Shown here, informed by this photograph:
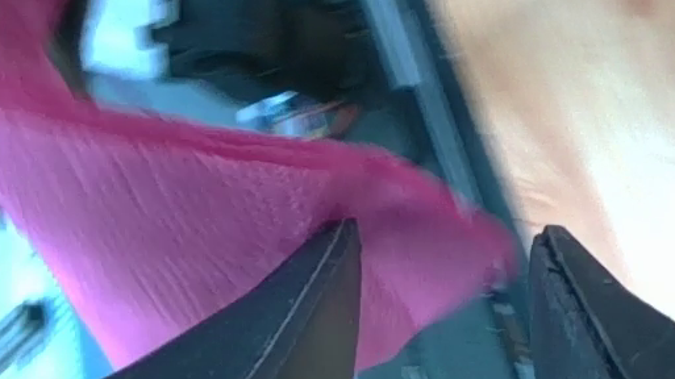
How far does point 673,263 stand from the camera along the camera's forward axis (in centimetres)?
39.5

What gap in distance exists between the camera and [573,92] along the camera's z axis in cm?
44.6

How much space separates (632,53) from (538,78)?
0.194 feet

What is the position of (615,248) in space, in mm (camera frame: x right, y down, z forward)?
(142, 30, 420)

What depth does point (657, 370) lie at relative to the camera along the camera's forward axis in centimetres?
8.0

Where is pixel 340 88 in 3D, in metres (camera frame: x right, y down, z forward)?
(0.004, -0.066, 0.555)

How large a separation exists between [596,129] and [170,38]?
0.770 ft

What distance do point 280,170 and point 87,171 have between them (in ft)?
0.094

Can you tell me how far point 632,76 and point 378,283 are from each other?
30.4 centimetres

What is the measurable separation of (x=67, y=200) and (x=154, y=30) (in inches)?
14.04

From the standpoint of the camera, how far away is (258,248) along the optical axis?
5.69 inches

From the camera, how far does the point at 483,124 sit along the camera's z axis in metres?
0.492

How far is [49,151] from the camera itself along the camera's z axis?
0.126 meters

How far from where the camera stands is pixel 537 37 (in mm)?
468

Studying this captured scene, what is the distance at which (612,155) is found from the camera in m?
0.424

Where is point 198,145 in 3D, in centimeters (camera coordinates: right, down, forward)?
(-2.1, -0.7, 13.2)

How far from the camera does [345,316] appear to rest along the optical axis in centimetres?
12.7

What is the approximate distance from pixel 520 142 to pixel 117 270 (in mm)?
358
